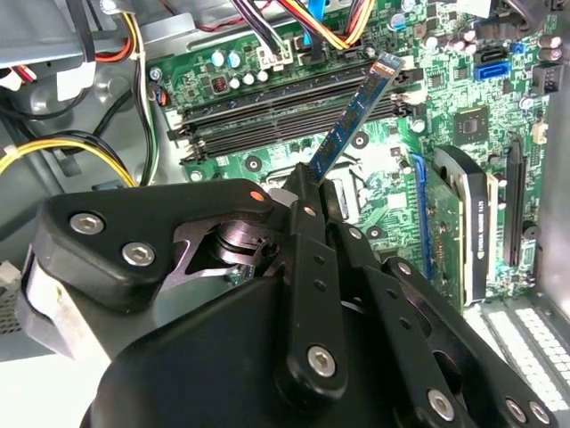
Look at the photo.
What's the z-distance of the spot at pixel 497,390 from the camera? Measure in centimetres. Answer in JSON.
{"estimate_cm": 8.2}
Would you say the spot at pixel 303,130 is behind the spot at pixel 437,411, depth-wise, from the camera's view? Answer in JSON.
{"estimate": true}
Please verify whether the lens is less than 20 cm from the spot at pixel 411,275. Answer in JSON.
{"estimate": true}
